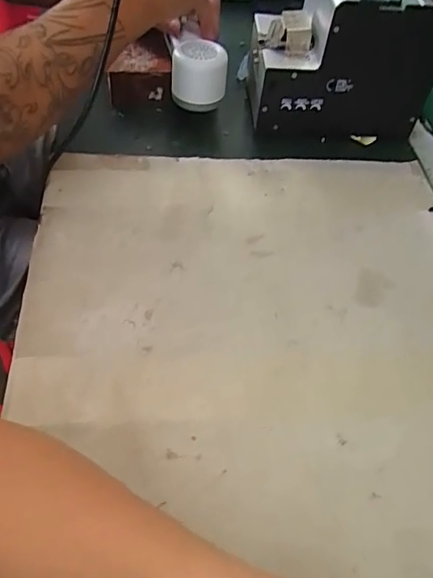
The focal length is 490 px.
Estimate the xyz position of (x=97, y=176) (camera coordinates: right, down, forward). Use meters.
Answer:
(-0.121, -0.113, 0.503)

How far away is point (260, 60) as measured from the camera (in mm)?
545

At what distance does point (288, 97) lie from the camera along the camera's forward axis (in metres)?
0.539

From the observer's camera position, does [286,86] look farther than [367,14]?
Yes

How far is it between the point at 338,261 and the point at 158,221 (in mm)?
171

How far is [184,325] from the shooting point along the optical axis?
39.6cm

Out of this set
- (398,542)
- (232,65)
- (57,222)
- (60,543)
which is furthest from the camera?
(232,65)

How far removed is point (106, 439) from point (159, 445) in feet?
0.119

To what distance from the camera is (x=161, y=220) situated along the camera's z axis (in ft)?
1.531

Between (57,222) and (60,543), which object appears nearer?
(60,543)

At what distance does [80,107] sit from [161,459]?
310 mm

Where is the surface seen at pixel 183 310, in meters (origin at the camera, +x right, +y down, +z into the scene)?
(-0.027, 0.018, 0.404)

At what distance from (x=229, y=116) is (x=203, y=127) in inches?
1.86

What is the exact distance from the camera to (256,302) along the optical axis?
42.2 centimetres

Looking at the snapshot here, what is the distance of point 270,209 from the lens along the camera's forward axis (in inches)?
19.61

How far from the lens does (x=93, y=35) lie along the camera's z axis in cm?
42.2

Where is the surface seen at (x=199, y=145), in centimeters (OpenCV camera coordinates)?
(-2.0, -15.8, 55.3)

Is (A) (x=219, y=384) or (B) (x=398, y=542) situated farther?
(A) (x=219, y=384)

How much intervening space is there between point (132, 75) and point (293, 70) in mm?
182

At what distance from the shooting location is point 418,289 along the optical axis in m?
0.442

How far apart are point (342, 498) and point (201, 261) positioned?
22.3 centimetres

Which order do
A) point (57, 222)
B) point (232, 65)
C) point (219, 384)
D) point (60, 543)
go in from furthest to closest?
1. point (232, 65)
2. point (57, 222)
3. point (219, 384)
4. point (60, 543)

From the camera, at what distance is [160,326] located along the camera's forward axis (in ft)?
1.291
